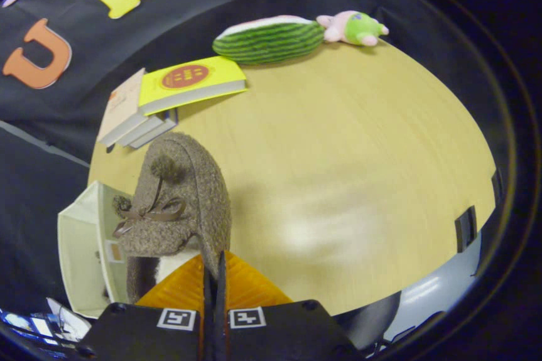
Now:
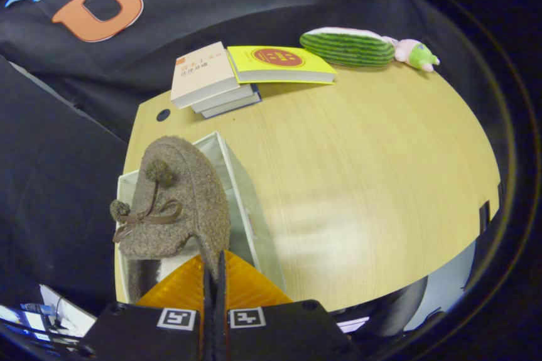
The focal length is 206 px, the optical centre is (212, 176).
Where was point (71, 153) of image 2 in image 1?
[50, 186]
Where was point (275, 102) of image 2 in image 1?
[188, 123]
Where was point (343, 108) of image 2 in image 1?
[250, 117]
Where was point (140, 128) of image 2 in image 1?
[96, 160]
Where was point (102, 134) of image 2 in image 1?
[73, 165]
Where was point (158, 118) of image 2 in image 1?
[107, 151]
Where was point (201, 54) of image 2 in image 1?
[126, 86]
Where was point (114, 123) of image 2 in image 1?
[84, 153]
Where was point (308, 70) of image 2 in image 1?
[209, 84]
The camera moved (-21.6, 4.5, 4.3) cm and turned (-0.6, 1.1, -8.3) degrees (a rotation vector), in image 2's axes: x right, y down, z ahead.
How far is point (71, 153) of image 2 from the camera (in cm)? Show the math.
Same point in image 1: (50, 186)
Lens distortion: too large to triangulate
Depth ~ 75.0 cm
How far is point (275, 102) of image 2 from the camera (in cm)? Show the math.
Same point in image 1: (188, 123)
Lens distortion: too large to triangulate
Depth ~ 49.2 cm
